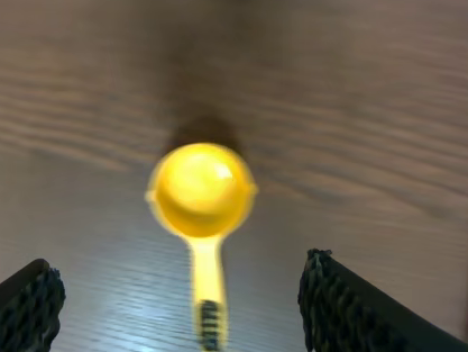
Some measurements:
What is the projected distance from the fingertips to the yellow measuring scoop along the approach direction?
about 6 inches
Would the tool's pointing direction hit within 2 inches of the yellow measuring scoop?
no
